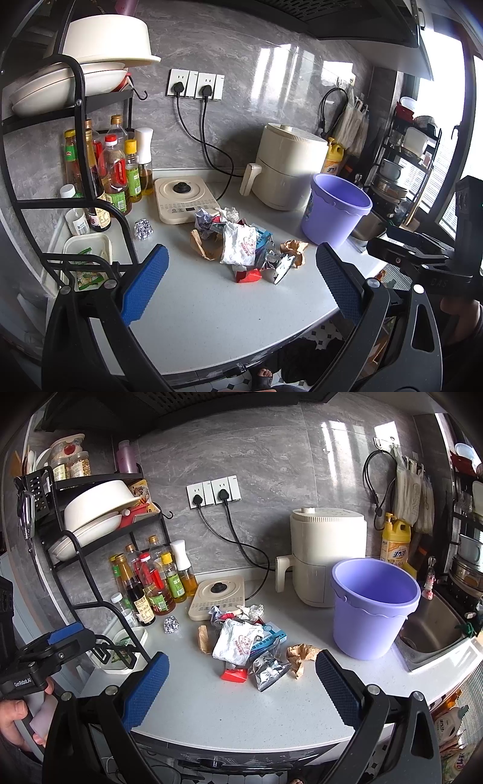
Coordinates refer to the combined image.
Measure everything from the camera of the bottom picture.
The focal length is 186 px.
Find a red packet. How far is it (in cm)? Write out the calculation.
Pixel: (234, 674)
Edges: (220, 676), (247, 676)
Span in the image = 247 - 220 = 27 px
Physical span ≈ 5.1 cm
Distance = focal length * physical span / span in the image = 186 * 5.1 / 27 = 35.1 cm
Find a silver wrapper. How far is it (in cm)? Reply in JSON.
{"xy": [268, 671], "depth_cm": 31.3}
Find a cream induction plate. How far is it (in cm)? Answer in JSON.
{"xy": [217, 594], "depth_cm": 59.7}
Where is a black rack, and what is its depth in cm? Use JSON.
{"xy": [91, 578], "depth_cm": 27.2}
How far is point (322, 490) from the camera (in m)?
0.501
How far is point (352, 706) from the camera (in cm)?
6.1
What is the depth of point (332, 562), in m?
0.401
